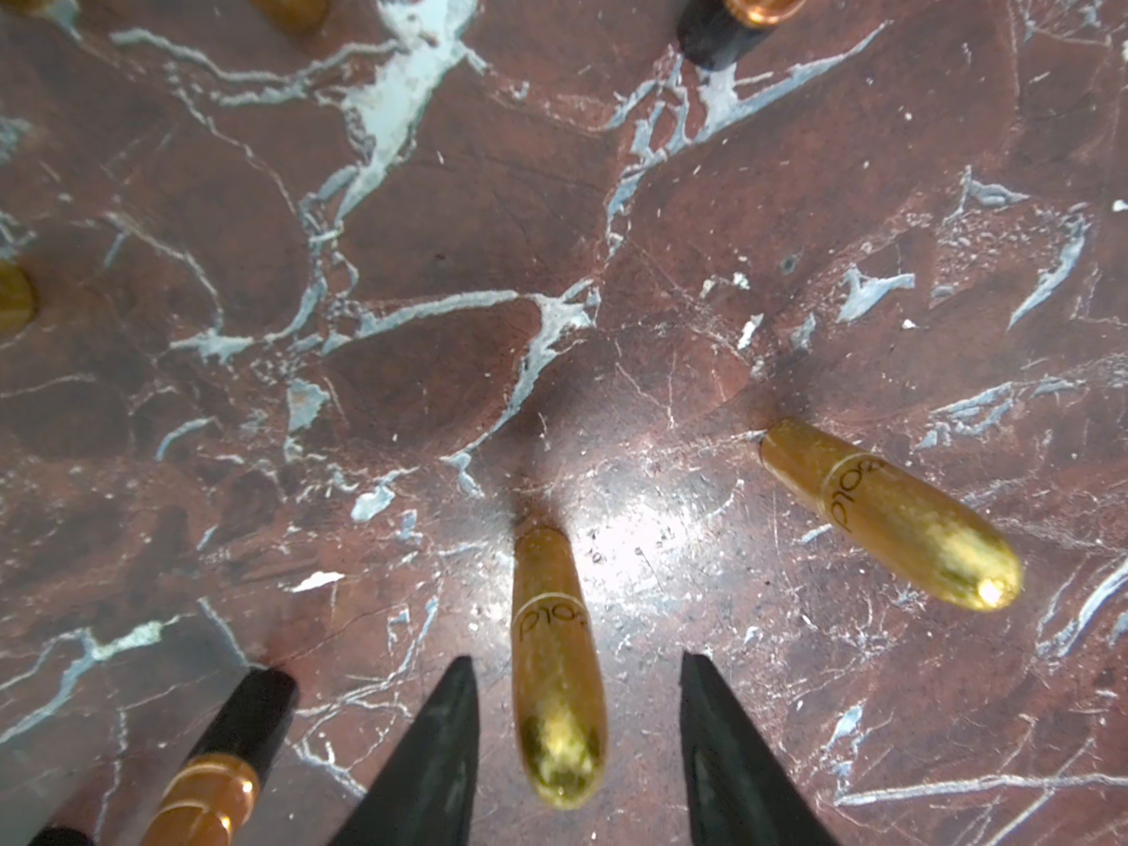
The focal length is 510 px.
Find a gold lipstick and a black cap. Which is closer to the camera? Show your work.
Gold lipstick: at (898, 516), depth ≈ 10.6 cm
Black cap: at (251, 723), depth ≈ 13.6 cm
Depths: 10.6 < 13.6
Closer to the camera: gold lipstick
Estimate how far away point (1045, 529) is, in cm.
17.9
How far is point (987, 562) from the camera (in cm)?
9.2
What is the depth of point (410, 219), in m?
0.13
